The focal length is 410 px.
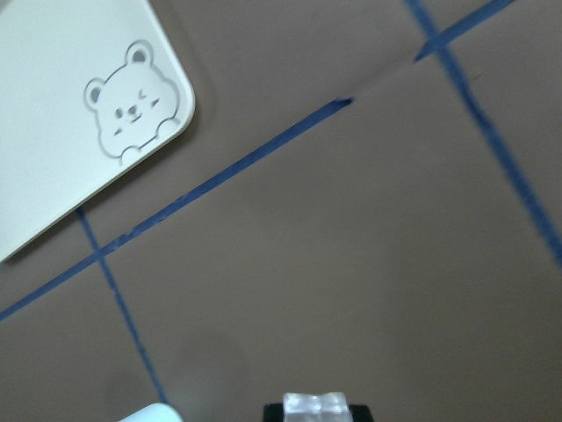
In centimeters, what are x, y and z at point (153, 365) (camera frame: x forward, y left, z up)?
(43.7, 13.9, -16.7)

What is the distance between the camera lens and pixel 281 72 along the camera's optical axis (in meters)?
0.345

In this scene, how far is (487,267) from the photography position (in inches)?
11.68

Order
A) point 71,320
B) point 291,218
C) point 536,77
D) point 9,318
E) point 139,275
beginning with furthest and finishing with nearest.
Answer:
point 9,318 → point 71,320 → point 139,275 → point 291,218 → point 536,77

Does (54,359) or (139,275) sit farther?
(54,359)

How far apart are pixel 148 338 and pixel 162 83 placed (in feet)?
0.872

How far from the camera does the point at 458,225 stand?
30.4cm

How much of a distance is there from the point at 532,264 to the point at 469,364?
8.8 centimetres

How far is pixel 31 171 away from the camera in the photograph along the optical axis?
0.475 m

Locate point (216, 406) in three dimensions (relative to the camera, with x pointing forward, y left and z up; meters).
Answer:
(0.409, 0.066, -0.198)

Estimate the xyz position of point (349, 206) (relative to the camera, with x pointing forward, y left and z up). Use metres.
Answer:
(0.334, -0.055, 0.003)

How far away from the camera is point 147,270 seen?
42.8 cm

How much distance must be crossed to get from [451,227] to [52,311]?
460mm

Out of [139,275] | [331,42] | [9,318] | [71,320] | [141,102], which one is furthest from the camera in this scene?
[9,318]

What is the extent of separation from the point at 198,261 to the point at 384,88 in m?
0.234

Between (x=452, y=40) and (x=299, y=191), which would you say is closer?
(x=452, y=40)

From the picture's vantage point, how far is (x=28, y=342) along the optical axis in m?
0.513

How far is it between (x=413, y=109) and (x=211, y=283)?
24.3 centimetres

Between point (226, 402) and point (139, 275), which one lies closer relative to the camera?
point (226, 402)

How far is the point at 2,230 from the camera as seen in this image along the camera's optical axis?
501 millimetres

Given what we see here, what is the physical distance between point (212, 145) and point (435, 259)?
0.218 m

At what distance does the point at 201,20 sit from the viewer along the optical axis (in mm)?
371

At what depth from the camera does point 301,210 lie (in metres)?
0.352
